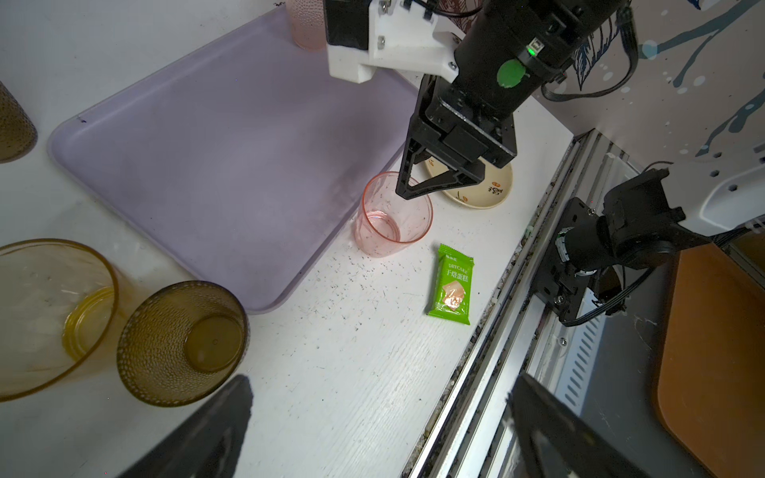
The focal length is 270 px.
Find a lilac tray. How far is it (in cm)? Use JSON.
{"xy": [235, 153], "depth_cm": 31.2}
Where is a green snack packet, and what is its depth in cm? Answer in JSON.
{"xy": [450, 307], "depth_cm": 31.3}
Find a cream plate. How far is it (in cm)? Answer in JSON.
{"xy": [482, 196], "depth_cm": 40.0}
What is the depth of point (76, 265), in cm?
19.0
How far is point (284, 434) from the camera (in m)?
0.240
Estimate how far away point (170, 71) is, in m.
0.318
